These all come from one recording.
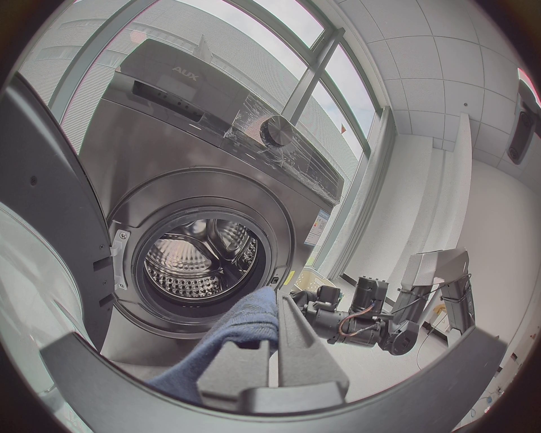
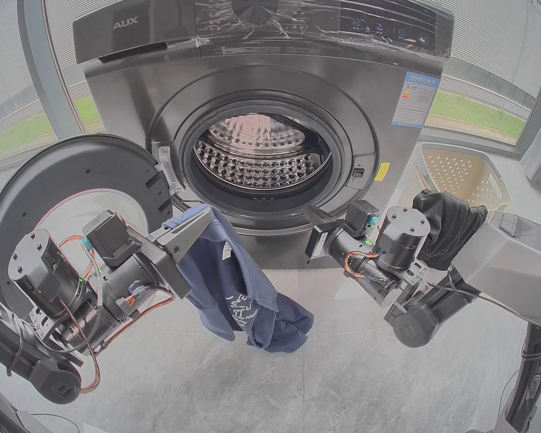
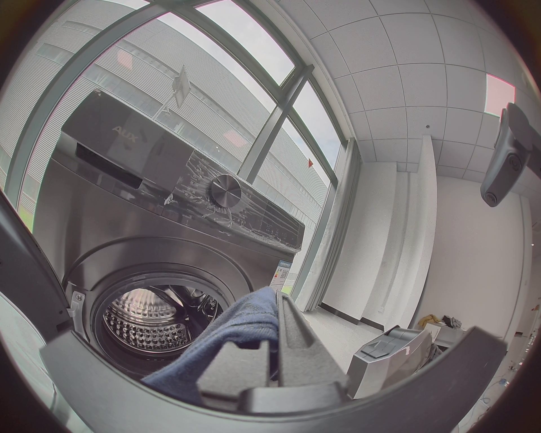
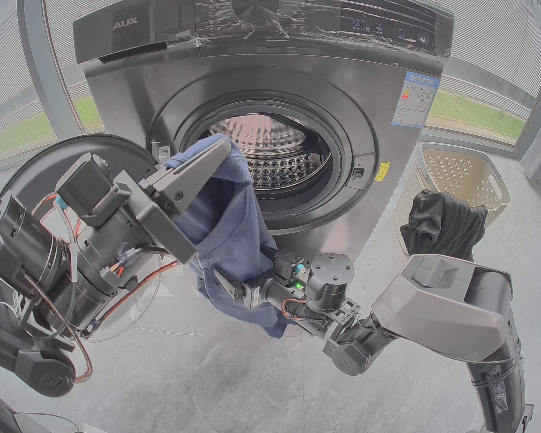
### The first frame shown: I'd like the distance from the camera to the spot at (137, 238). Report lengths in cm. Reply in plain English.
Its depth is about 19.4 centimeters.

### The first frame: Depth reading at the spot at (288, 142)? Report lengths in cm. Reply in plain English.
26.0 centimeters or so.

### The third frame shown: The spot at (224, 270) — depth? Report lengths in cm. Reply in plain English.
About 29.0 centimeters from the camera.

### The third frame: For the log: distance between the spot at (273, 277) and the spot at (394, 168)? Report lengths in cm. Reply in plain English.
Looks like 286.4 centimeters.

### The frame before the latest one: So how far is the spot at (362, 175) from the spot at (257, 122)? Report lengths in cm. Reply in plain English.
It comes to 210.2 centimeters.

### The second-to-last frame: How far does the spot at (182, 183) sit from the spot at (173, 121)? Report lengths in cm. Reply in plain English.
89.8 centimeters

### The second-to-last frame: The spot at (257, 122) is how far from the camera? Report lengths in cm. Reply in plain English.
116.7 centimeters, roughly.

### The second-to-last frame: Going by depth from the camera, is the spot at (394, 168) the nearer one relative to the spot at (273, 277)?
No

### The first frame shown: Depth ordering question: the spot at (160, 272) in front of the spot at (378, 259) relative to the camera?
Yes

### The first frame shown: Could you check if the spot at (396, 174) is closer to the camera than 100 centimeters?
No

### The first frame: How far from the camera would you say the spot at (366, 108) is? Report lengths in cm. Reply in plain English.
The spot at (366, 108) sits about 145.6 centimeters away.

